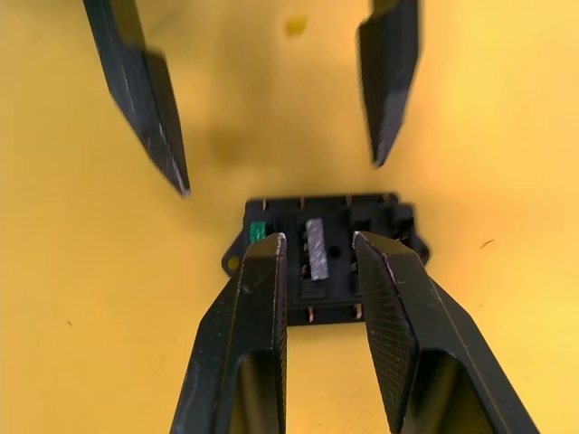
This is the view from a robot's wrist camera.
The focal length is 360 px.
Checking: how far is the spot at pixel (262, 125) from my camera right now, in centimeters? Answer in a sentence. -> In camera coordinates, the spot at pixel (262, 125) has a depth of 16.4 cm.
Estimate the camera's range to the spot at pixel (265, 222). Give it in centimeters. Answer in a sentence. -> The spot at pixel (265, 222) has a depth from the camera of 13.1 cm.
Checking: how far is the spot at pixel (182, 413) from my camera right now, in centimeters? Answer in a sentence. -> The distance from the camera to the spot at pixel (182, 413) is 5.3 cm.
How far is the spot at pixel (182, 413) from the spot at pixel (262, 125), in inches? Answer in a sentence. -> Measured point to point, the spot at pixel (182, 413) and the spot at pixel (262, 125) are 5.2 in apart.
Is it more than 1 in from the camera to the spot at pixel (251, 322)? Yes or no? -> Yes
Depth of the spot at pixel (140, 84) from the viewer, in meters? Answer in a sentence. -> Measured from the camera, the spot at pixel (140, 84) is 0.113 m away.
